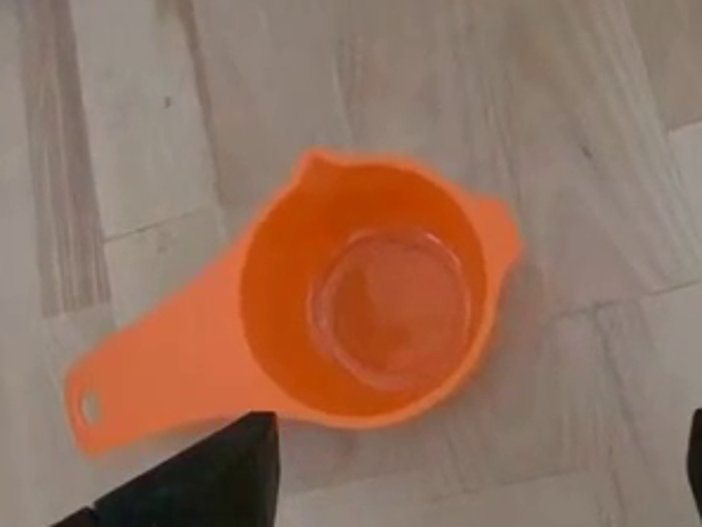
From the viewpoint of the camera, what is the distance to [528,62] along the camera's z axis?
9.43 inches

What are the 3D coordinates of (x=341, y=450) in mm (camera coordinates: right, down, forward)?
(-2, 57, 232)

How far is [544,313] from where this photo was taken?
0.222m

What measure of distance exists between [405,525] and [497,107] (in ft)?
0.429

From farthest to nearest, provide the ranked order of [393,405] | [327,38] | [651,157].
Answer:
[327,38]
[651,157]
[393,405]

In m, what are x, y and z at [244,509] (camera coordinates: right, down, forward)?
(-0.012, 0.029, 0.089)

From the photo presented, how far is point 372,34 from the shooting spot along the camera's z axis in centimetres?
25.7

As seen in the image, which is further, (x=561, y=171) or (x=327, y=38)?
(x=327, y=38)

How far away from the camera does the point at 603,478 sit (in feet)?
0.682

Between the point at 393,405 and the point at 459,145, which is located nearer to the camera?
the point at 393,405

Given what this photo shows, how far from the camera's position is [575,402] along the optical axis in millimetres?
214

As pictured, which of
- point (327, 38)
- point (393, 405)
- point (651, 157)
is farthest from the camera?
point (327, 38)

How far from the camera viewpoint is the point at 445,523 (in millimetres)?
218

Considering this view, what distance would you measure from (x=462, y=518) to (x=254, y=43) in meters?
0.171

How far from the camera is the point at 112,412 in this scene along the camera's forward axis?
224 mm

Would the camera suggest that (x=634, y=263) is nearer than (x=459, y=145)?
Yes

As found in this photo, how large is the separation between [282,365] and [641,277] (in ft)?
0.347

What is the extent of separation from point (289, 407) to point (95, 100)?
14.8 centimetres

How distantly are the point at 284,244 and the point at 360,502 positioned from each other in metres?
0.080

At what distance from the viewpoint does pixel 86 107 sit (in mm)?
285

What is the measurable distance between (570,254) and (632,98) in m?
0.051

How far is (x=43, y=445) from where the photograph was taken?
26.3cm

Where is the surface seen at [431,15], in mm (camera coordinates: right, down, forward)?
(27, -80, 252)
